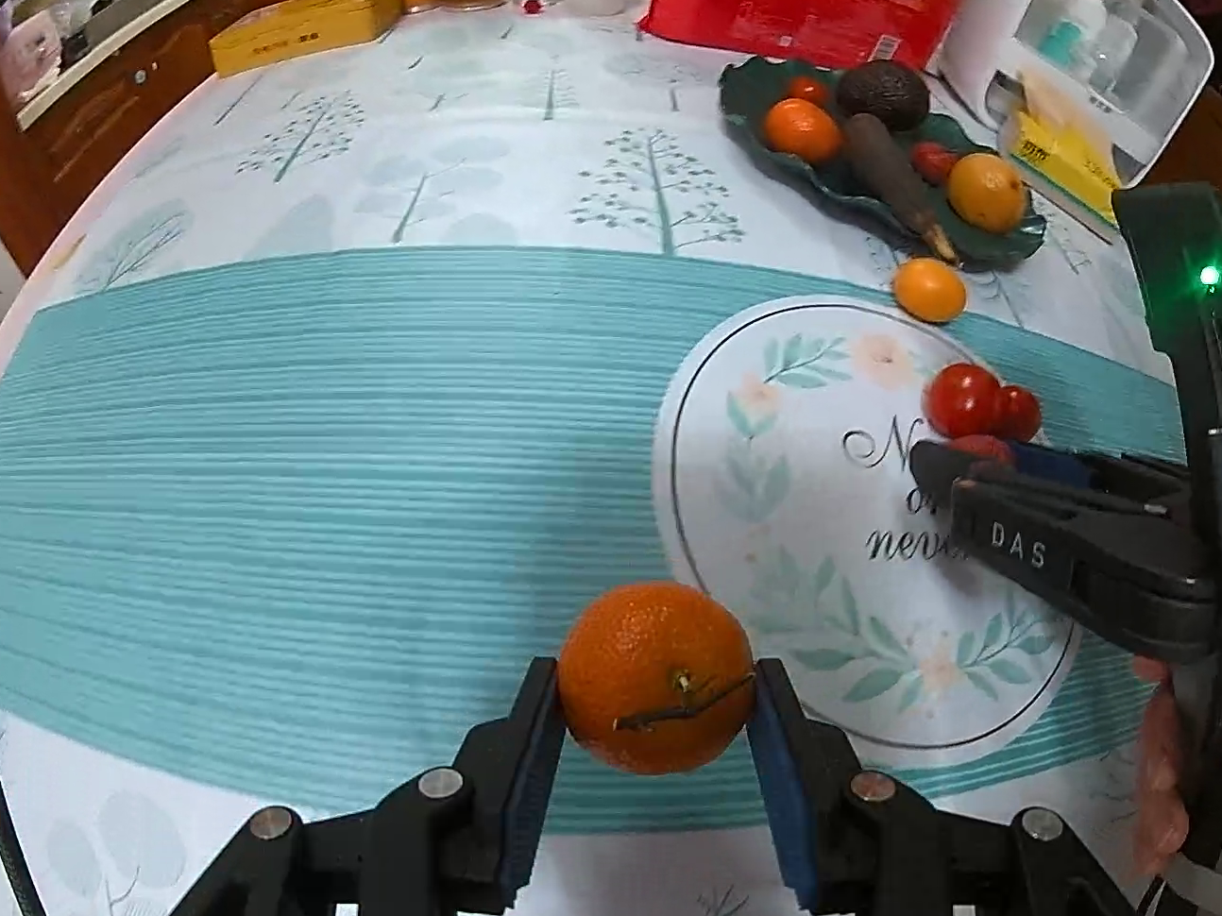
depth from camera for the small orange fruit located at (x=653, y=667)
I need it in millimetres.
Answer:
Around 101 mm.
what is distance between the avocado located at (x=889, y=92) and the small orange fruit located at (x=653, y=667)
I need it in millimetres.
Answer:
Close to 427 mm.
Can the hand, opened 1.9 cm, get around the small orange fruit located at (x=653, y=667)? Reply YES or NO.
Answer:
NO
